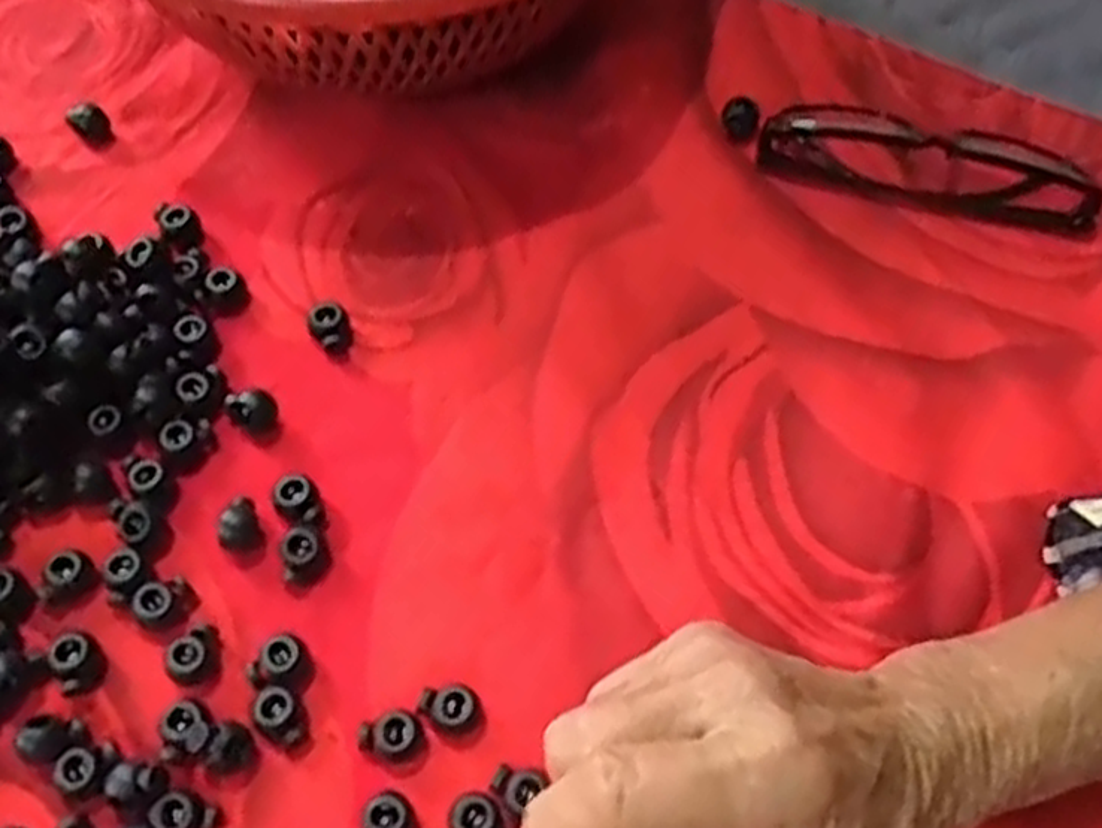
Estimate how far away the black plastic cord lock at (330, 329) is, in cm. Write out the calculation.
Edges: (333, 301), (333, 357)
Actual span ~ 2.1 cm
Apparent span = 357 - 301 = 56 px
Focal length ~ 1070 px
Distance from the camera = focal length * actual span / apparent span = 1070 * 2.1 / 56 = 40.1 cm
